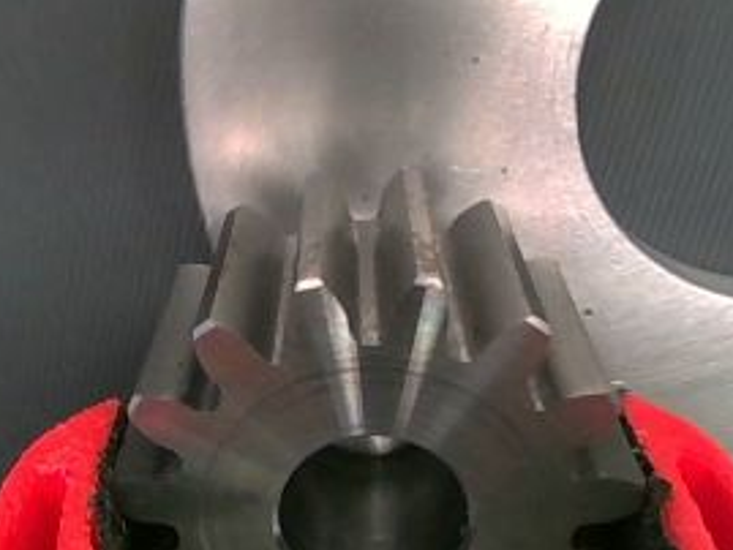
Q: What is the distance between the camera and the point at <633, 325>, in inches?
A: Roughly 4.9 inches from the viewpoint.
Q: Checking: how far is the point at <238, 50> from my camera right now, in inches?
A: 4.3 inches.
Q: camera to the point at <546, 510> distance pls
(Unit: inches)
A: It's about 3.3 inches away.
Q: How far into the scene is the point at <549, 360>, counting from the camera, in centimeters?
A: 8.5 centimeters or so.
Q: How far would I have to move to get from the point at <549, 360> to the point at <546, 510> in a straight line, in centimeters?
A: The distance is about 1.2 centimeters.
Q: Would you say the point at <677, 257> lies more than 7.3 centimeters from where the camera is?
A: yes
